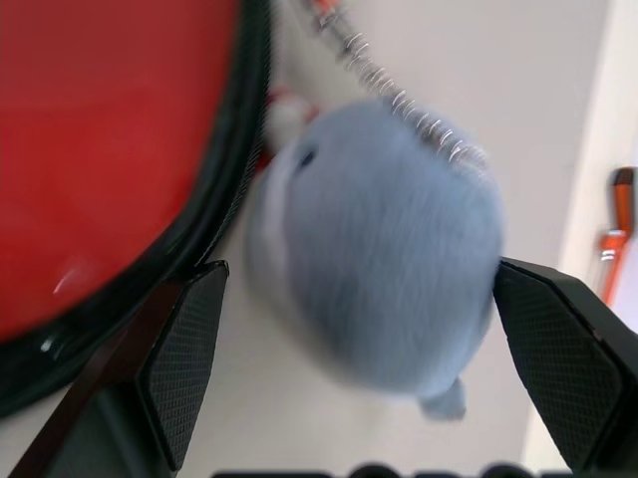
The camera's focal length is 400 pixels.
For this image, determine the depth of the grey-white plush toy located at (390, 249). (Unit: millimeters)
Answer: 85 millimeters
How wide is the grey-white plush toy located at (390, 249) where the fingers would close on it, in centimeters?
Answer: 6.2 centimeters
